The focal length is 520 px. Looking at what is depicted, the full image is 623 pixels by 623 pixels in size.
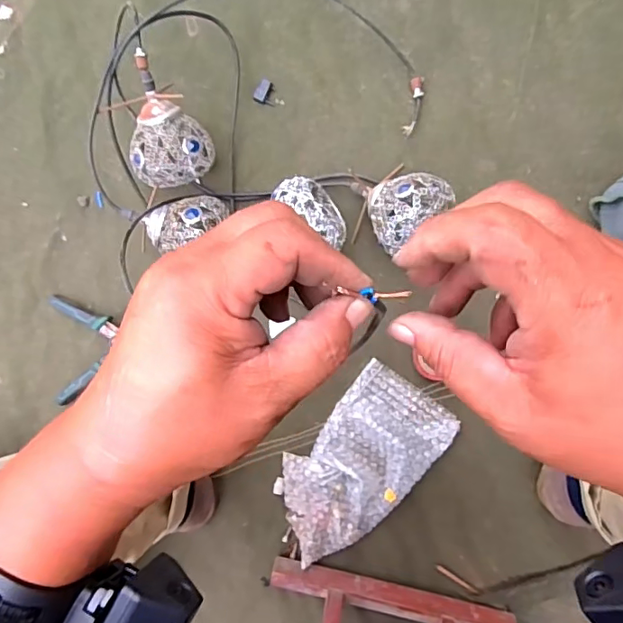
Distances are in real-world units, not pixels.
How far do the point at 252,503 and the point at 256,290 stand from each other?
0.589 metres

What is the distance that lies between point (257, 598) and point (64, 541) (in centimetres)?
59.5

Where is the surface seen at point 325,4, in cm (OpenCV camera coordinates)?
(1.9, -40.7, 69.9)

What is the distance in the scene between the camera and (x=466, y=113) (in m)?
0.683

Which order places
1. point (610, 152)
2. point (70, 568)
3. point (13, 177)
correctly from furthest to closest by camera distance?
point (13, 177)
point (610, 152)
point (70, 568)

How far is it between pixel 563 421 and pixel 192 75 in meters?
0.686

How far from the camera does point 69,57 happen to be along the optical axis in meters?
0.734

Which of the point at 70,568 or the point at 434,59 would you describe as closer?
the point at 70,568

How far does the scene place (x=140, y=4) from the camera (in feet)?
2.385

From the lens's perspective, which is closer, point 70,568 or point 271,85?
point 70,568

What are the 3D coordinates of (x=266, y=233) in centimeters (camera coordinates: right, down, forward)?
(-1.7, -2.9, 19.1)

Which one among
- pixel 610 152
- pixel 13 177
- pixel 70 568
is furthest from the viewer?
pixel 13 177

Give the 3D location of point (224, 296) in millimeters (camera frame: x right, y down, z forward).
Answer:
(-31, -5, 183)

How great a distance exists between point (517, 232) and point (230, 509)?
2.103ft

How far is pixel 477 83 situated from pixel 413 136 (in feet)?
0.347

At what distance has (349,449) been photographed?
68.3 cm

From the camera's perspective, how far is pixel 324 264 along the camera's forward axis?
20.1 cm

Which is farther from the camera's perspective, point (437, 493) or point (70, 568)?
point (437, 493)

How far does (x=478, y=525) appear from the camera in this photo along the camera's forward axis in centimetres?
66.8

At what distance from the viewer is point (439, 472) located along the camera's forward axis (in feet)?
2.281

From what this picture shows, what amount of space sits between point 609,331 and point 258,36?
2.224 ft

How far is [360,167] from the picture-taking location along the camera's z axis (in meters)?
0.697

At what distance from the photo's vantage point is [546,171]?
0.680 meters
